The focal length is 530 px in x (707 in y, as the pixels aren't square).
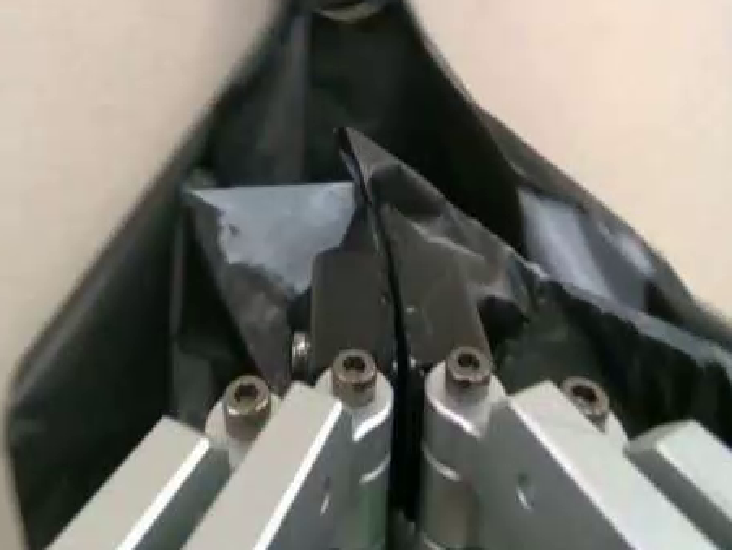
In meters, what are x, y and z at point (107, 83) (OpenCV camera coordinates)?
(-0.104, -0.058, 0.200)

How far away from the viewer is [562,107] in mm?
339

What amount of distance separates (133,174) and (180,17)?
54 mm

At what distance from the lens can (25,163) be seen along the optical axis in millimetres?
192

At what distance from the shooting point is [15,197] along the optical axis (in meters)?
0.19

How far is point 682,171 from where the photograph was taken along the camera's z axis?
413 millimetres

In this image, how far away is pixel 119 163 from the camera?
21.0 cm

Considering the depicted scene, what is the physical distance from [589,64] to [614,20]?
0.090 ft

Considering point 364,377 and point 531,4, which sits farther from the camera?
point 531,4

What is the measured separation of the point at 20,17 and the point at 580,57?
0.31m

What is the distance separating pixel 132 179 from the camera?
0.705ft

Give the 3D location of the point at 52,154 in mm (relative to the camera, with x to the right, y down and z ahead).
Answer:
(-124, -35, 196)

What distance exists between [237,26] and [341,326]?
157 mm

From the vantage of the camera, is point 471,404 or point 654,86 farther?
point 654,86

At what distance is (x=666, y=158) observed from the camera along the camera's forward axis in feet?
1.31

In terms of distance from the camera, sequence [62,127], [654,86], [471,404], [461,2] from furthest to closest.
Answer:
1. [654,86]
2. [461,2]
3. [62,127]
4. [471,404]

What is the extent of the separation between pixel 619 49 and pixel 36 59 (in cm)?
33.9

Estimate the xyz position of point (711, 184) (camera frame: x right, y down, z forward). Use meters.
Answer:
(0.278, -0.056, 0.435)

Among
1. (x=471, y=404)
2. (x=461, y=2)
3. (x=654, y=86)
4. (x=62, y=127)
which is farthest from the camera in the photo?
(x=654, y=86)

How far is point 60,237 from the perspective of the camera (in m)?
0.20

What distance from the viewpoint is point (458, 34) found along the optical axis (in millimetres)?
291
